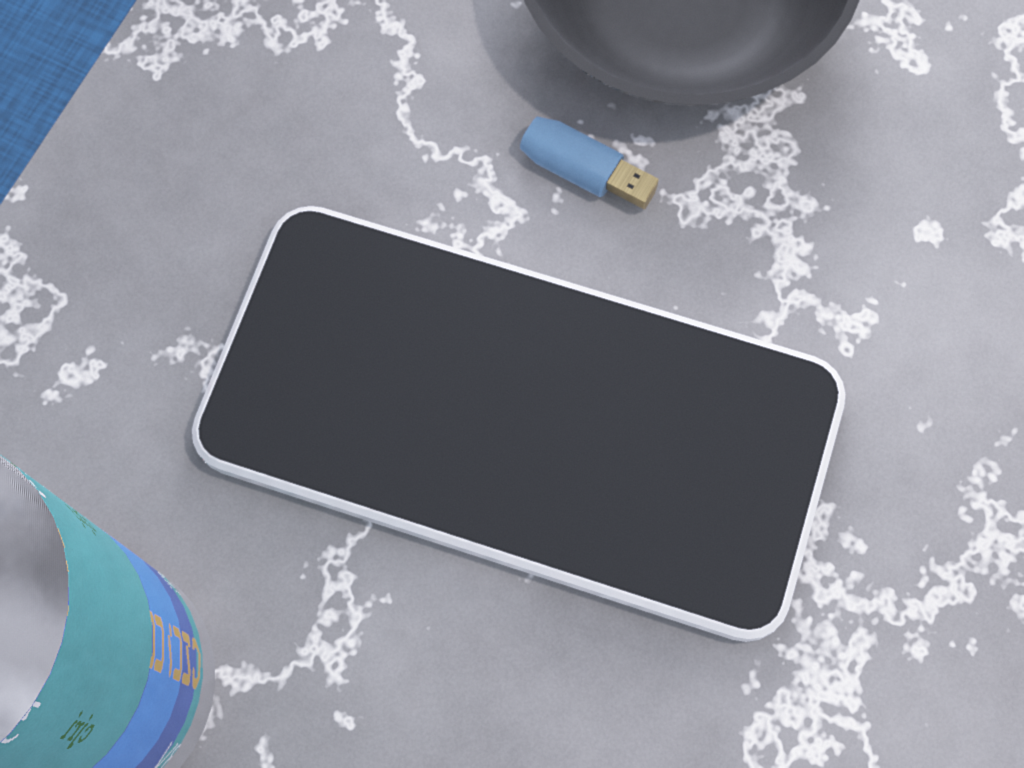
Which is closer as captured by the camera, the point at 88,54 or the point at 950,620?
the point at 950,620

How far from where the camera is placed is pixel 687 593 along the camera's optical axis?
0.36 metres

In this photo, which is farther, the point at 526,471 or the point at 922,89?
the point at 922,89

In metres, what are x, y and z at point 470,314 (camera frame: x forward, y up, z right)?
(0.381, 0.018, -0.011)

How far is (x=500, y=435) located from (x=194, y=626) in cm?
8.9

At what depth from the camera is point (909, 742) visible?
354 millimetres

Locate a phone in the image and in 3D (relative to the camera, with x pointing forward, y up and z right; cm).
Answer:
(525, 421), at (37.1, -1.0, 0.3)

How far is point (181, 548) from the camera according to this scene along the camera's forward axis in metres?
0.37

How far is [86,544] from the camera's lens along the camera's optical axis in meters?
0.27

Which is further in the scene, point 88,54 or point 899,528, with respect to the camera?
point 88,54

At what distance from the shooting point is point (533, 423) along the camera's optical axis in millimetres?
371

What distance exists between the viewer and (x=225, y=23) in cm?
41.7

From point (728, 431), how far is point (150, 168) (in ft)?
0.58

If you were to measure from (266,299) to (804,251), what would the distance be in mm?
146

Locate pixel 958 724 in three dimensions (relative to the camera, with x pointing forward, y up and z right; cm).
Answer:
(35.5, -8.4, 11.0)

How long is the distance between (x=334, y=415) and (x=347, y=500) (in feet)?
0.07

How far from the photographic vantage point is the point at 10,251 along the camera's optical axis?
396 millimetres

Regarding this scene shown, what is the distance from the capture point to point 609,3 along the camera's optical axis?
41.4 centimetres
